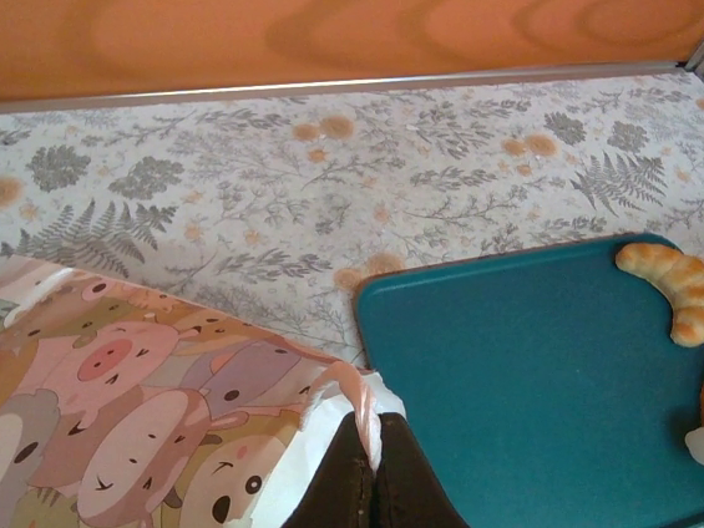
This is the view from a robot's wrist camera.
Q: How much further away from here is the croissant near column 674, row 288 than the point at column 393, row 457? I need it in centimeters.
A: 40.9
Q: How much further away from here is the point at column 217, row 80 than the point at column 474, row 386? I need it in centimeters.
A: 18.8
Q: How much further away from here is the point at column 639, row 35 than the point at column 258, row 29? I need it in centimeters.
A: 16.1
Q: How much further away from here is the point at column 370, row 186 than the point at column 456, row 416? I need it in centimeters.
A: 13.3
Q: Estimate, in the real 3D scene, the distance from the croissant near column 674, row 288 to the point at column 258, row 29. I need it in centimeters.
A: 53.7
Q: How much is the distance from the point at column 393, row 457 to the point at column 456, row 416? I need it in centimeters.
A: 36.0
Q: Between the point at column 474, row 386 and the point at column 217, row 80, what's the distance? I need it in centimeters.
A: 47.4
